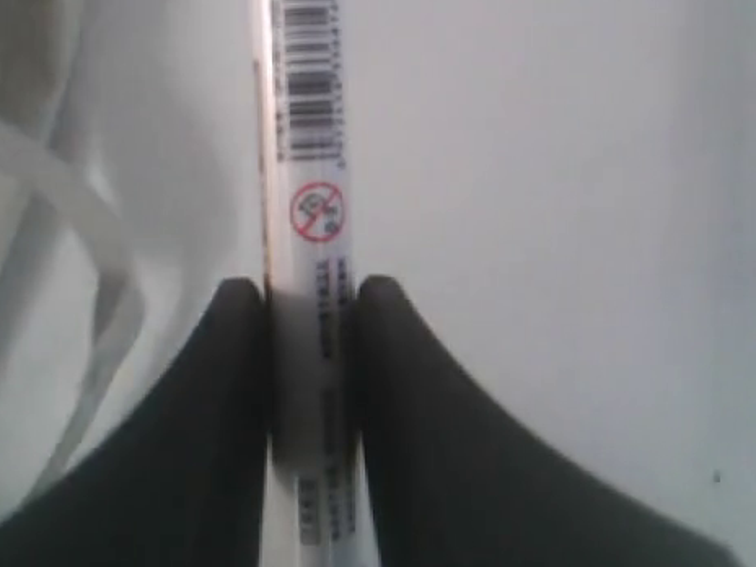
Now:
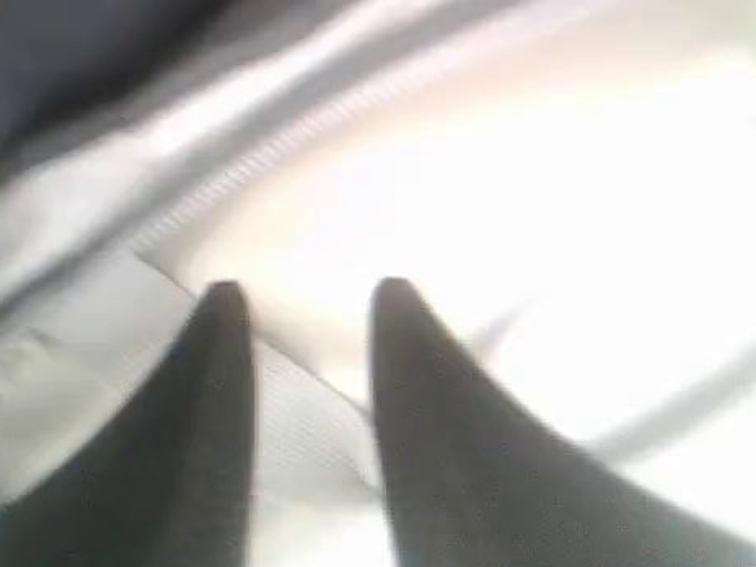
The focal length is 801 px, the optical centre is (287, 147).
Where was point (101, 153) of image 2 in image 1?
out of view
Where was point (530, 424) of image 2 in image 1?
on the gripper
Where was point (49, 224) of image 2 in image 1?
out of view
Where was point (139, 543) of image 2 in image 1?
on the gripper
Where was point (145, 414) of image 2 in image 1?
on the gripper
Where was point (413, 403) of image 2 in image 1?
on the gripper
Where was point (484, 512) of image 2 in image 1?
on the gripper
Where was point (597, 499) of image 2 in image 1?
on the gripper
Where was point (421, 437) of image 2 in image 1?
on the gripper
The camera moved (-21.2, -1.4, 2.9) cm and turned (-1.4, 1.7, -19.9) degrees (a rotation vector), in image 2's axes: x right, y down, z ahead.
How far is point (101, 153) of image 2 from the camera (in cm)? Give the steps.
Match in image 1: out of view, so can't triangulate
Estimated depth ≈ 18.4 cm
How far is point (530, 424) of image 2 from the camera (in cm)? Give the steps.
Match in image 1: it moves with the camera, so can't triangulate
Estimated depth ≈ 7.9 cm
